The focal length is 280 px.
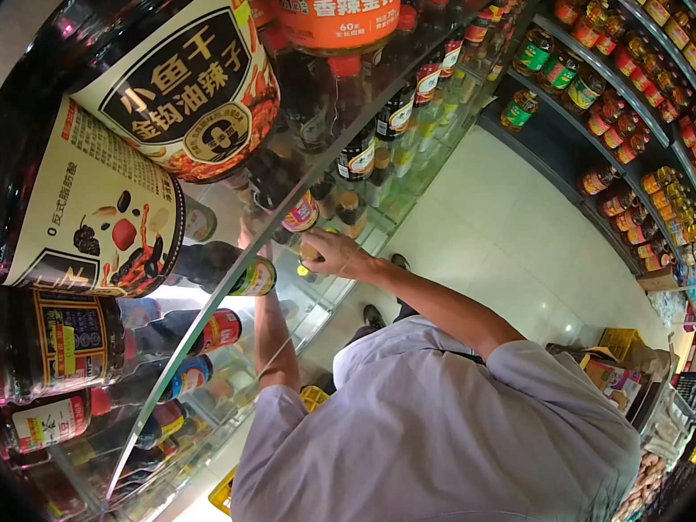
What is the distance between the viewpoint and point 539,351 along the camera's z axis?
0.865ft

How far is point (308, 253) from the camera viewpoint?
490mm

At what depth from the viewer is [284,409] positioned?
0.334m

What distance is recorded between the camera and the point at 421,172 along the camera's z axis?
1010 millimetres

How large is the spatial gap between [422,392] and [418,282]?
174mm

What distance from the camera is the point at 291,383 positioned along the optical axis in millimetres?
403

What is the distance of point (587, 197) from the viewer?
1202 mm

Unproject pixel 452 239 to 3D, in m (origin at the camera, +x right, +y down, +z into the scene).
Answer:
(0.550, -0.105, 1.376)

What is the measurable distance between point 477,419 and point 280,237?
1.563 ft

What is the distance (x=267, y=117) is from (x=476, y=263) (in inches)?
56.50

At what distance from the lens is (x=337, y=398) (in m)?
0.400

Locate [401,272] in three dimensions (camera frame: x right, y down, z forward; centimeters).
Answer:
(8.6, 1.9, 44.0)

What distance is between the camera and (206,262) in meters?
0.287

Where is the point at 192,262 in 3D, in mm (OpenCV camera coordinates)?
(-181, 6, 281)

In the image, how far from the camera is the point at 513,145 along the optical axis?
1.352 meters

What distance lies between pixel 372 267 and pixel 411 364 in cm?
17.6
